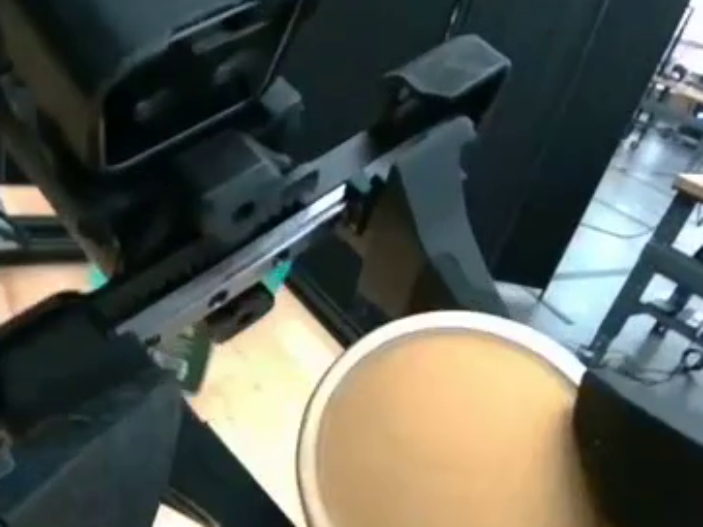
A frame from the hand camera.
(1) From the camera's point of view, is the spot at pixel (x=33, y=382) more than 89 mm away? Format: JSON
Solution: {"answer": true}
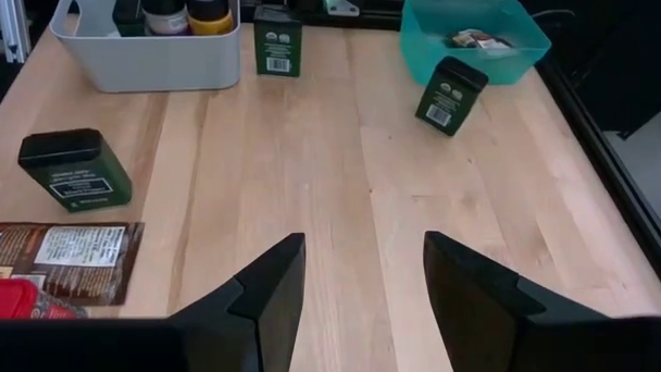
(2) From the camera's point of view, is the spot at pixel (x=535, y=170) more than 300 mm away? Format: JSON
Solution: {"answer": true}
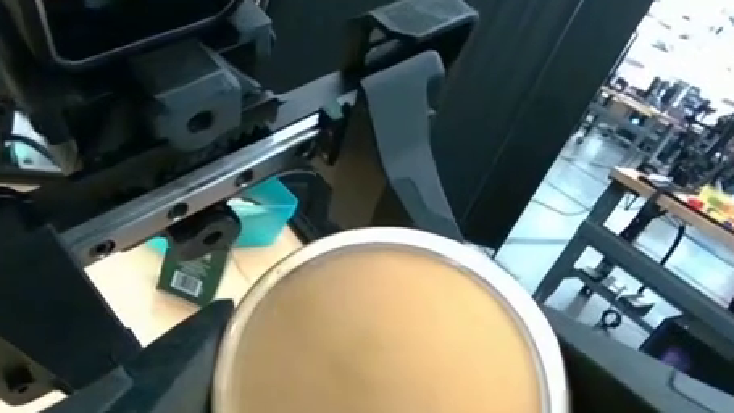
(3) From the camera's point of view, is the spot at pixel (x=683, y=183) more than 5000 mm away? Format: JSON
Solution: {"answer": false}
